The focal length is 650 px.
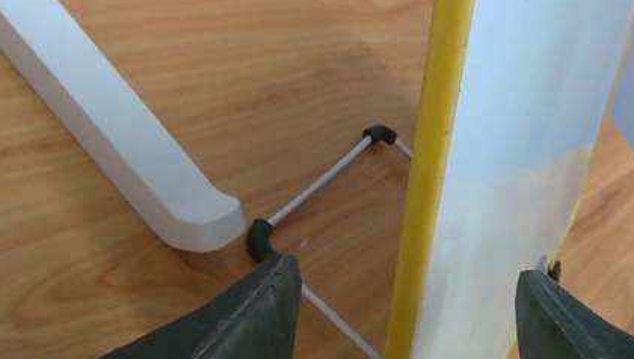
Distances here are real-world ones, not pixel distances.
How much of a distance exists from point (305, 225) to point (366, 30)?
209 mm

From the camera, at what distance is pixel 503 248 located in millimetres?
226

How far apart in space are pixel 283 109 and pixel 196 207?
0.404ft

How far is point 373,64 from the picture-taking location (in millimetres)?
496

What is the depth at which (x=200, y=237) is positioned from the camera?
30.1 cm

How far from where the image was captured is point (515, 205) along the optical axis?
0.220 m

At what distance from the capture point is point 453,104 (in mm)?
120

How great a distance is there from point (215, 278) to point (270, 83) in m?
0.147

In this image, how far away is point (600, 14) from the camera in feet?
0.854

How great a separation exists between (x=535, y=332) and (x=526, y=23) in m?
0.076

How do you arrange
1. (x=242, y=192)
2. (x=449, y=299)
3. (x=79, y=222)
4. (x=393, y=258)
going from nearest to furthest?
(x=449, y=299), (x=79, y=222), (x=242, y=192), (x=393, y=258)

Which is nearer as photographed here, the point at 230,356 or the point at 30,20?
the point at 230,356

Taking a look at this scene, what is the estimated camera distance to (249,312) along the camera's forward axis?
0.107m

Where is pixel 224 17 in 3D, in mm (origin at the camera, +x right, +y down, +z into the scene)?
(-56, -102, 423)

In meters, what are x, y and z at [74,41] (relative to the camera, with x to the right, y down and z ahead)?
(-0.110, -0.063, 0.319)

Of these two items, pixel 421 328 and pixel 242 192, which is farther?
pixel 242 192

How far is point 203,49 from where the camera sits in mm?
397

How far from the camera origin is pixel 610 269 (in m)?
0.536

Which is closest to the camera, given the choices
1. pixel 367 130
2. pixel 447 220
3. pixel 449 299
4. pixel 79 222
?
pixel 447 220

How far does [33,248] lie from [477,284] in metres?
0.179

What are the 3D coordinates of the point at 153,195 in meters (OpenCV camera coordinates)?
(-0.071, 0.007, 0.300)

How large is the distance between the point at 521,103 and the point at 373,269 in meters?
0.216

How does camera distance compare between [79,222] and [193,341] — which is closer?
[193,341]
